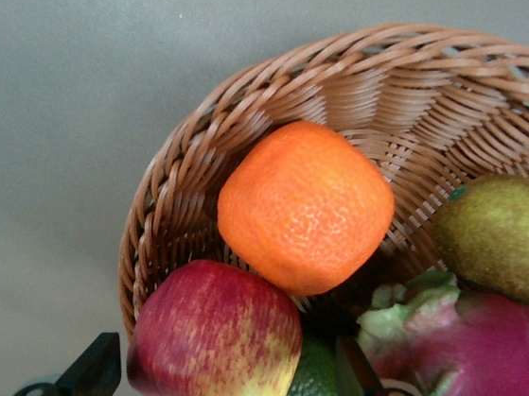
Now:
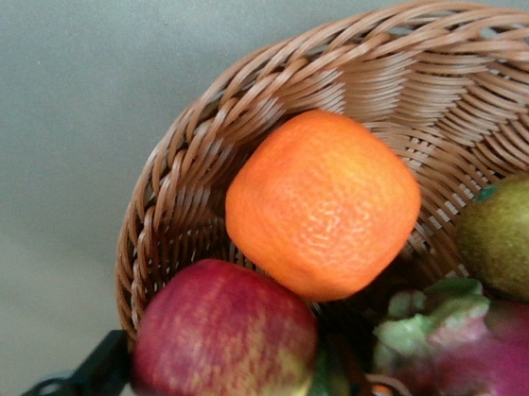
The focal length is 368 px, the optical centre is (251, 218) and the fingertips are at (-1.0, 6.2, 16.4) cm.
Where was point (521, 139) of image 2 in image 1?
[487, 144]
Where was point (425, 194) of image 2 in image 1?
[404, 195]
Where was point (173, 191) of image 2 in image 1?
[171, 197]
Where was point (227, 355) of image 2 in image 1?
[220, 340]
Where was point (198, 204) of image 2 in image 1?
[193, 209]
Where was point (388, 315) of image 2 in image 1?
[371, 306]
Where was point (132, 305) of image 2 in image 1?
[134, 304]
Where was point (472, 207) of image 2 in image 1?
[446, 206]
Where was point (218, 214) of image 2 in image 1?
[212, 217]
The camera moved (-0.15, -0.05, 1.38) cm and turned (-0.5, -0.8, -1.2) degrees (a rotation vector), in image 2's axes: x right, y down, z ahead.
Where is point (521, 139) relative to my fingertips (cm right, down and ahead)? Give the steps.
Match in image 1: (487, 144)
Lens distortion: small
With the camera's turn undone = (487, 144) rotated by (0.5, 0.8, 1.2) degrees = (496, 145)
Shift in x = 496 - 521 = -25 px
Pixels from centre = 496 - 251 = 245 px
Depth = (focal length · move right - pixels from centre · move ahead) / shift = (368 · (-0.15) - 245 · 1.38) / (-25) = (-55.2 - 338.1) / (-25) = -393.3 / (-25) = 15.7 cm
Right of the camera ≈ 11.7 cm
Down from the camera ≈ -3.4 cm
From the fingertips = (right, down, depth) - fingertips = (11.7, -3.4, 15.7) - (-1.0, 6.2, 16.4) = (12.7, -9.6, -0.7) cm
Between the fingers? no
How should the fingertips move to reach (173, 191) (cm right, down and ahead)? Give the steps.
Match in image 1: (171, 197)
Lens distortion: small
With the camera's turn undone = (171, 197) rotated by (0.5, 0.8, 1.2) degrees = (177, 192)
Shift in x = 177 - 173 = 4 px, too small to triangulate
Depth ≈ 14.5 cm
Right of the camera = (x - centre x) · depth / focal length = (173 - 251) · 14.5 / 368 = -3.1 cm
Down from the camera = (y - centre y) · depth / focal length = (191 - 218) · 14.5 / 368 = -1.1 cm
From the fingertips = (right, down, depth) - fingertips = (-3.1, -1.1, 14.5) - (-1.0, 6.2, 16.4) = (-2.1, -7.3, -1.9) cm
Between the fingers? no
